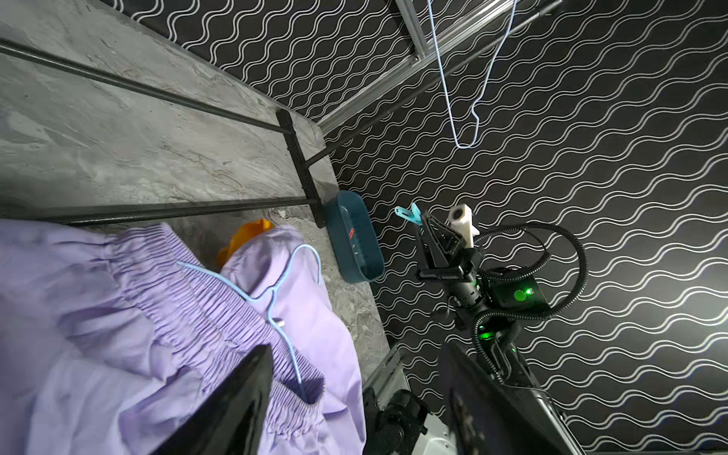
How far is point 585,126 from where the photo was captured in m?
0.580

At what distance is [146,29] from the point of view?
1.455 ft

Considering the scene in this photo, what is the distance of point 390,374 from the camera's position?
703 mm

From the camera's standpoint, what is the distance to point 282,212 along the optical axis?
1.843ft

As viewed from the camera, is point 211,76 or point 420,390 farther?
point 420,390

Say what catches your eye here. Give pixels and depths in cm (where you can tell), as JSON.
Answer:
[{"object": "blue drawstring", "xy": [275, 289], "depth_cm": 29.2}, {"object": "red clothespin", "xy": [352, 232]}, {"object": "dark teal bin", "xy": [372, 264], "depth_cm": 77.5}]

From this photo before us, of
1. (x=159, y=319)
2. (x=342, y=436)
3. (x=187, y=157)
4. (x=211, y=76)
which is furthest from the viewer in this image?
(x=211, y=76)

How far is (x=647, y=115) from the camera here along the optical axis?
530 mm

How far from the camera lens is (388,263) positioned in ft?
2.666

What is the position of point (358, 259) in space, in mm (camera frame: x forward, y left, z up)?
(774, 0, -124)

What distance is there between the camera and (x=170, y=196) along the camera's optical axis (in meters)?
0.372

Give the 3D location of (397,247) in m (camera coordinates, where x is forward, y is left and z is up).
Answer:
(0.800, -0.122, -0.094)

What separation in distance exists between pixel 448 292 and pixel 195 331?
1.067ft

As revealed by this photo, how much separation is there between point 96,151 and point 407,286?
0.719 metres

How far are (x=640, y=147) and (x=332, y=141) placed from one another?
80.9cm

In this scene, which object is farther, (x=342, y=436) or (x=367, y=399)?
(x=367, y=399)

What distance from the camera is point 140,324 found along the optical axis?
19.0cm

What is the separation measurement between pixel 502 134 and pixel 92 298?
786 mm
